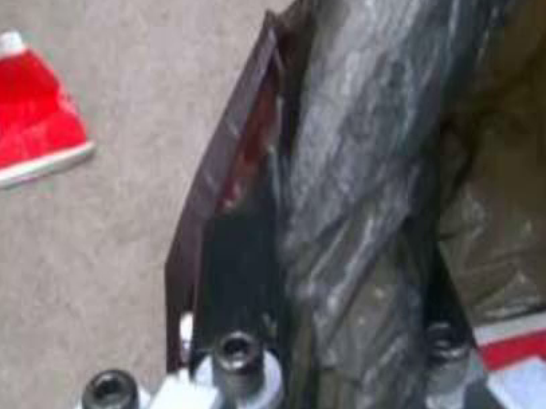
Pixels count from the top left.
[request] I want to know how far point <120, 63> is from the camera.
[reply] 0.592 m
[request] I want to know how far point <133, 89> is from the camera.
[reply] 0.575 m
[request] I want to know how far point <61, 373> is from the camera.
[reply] 0.418 m
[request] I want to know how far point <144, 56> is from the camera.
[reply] 0.601 m
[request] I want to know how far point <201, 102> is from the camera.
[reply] 0.576 m
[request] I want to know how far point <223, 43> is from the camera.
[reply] 0.626 m
